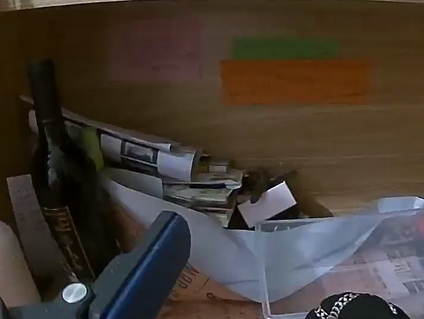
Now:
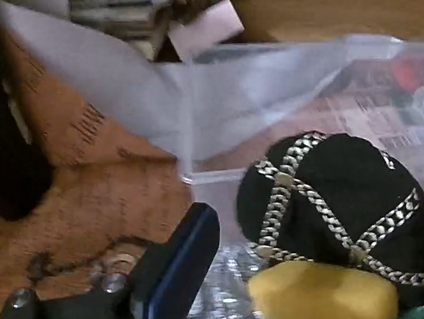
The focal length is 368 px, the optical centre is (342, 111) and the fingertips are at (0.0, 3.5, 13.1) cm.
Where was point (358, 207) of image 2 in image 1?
out of view
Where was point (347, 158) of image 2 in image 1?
[369, 307]
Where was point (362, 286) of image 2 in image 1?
out of view
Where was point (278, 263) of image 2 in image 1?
out of view
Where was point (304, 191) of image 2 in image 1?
out of view
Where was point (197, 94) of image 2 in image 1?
[265, 254]
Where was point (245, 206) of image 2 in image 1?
out of view
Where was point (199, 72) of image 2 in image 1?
[265, 239]
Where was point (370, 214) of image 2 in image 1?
out of view
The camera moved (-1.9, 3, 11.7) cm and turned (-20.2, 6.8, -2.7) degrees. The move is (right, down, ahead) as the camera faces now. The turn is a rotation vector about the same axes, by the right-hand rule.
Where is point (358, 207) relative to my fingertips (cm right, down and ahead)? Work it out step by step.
In image 1: out of view, so can't triangulate
Depth by eye ~ 14.7 cm
Right of the camera = (x - centre x) * depth / focal length = (358 - 342) * 14.7 / 368 = 0.6 cm
Down from the camera = (y - centre y) * depth / focal length = (207 - 111) * 14.7 / 368 = 3.8 cm
Offset = (right, down, depth) - fingertips = (0.6, 3.8, 14.7) - (0.0, 3.5, 13.1) = (0.6, 0.3, 1.6) cm
Is that point where the fingertips would close? maybe
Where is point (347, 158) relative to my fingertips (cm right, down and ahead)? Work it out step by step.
In image 1: (369, 307)
Lens distortion: noticeable, but triangulation still works here
With the camera's turn undone = (369, 307) rotated by (20.2, -6.8, 2.7) degrees = (319, 161)
Parallax in x = 319 - 347 = -28 px
Pixels from centre = 319 - 342 = -23 px
Depth = (focal length * move right - pixels from centre * move ahead) / parallax = (368 * (-1.9) - (-23) * 11.7) / (-28) = (-699.2 - (-269.1)) / (-28) = -430.1 / (-28) = 15.4 cm
Right of the camera = (x - centre x) * depth / focal length = (347 - 342) * 15.4 / 368 = 0.2 cm
Down from the camera = (y - centre y) * depth / focal length = (158 - 111) * 15.4 / 368 = 2.0 cm
Offset = (right, down, depth) - fingertips = (0.2, 2.0, 15.4) - (0.0, 3.5, 13.1) = (0.2, -1.5, 2.3) cm
Is that point where the fingertips would close? no
